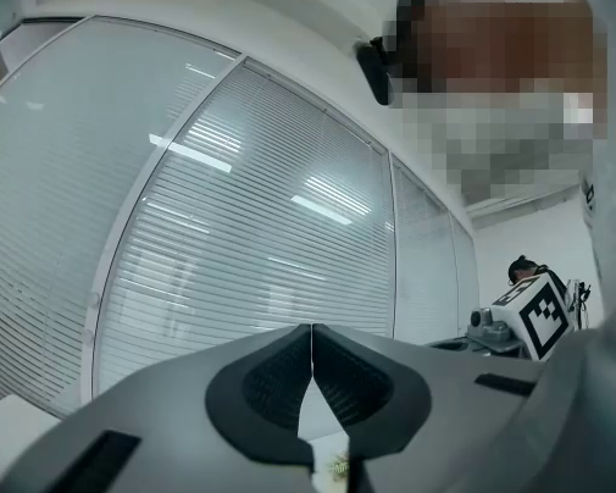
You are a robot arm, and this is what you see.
How far is pixel (149, 310) from where the picture was taken (cm)?
Approx. 37.8 cm.
For this image, is the camera closer to pixel (447, 333) or not, when compared with pixel (344, 220)? True or false?
False.
How far off is pixel (323, 230) from pixel (155, 161) (cm)?
Approx. 63.4 cm.
Distance from camera: which is greater, pixel (323, 230) or pixel (155, 161)?
Pixel (323, 230).
Find the distance between pixel (275, 166) and the camera. Measure in cm.
Approx. 67.9 cm.
Is the separation between pixel (438, 286) and the camera under 200 cm? True or false?
True.
